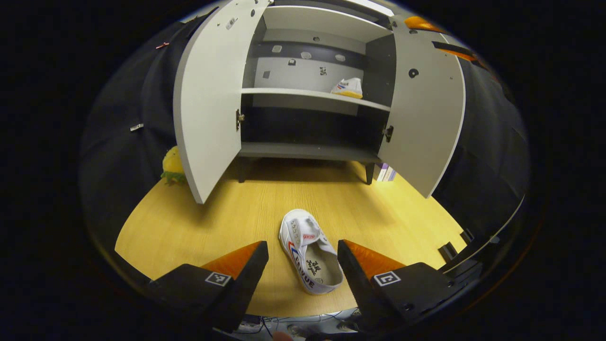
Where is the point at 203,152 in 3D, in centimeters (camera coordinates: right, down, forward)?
(-15.6, -3.4, 19.9)

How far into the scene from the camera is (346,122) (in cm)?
66.6

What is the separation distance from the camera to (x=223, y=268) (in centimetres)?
8.0

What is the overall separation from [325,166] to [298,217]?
36.8cm

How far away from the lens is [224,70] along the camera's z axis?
19.3cm

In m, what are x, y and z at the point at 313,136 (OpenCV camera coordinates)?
(0.042, -0.161, 0.596)

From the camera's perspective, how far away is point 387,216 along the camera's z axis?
1.280 feet

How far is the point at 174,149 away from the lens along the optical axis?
1.335ft

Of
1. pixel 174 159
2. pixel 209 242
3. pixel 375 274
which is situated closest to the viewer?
pixel 375 274

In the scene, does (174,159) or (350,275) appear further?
(174,159)

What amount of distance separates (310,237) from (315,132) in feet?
1.707

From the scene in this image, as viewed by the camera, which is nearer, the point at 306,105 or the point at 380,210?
the point at 380,210

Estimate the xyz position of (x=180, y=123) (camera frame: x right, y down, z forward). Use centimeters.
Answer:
(-14.6, -6.5, 12.7)

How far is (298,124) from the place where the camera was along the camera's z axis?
65.7cm

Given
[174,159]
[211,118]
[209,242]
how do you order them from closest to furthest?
[211,118] < [209,242] < [174,159]

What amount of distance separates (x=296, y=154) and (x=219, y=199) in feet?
0.887

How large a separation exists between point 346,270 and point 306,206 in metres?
0.313

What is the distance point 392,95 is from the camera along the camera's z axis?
37.2cm

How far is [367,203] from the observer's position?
44.4 centimetres

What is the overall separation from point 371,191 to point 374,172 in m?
0.118

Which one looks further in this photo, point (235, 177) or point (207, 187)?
point (235, 177)

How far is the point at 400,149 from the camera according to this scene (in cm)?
36.4

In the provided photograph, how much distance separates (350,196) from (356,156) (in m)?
0.150
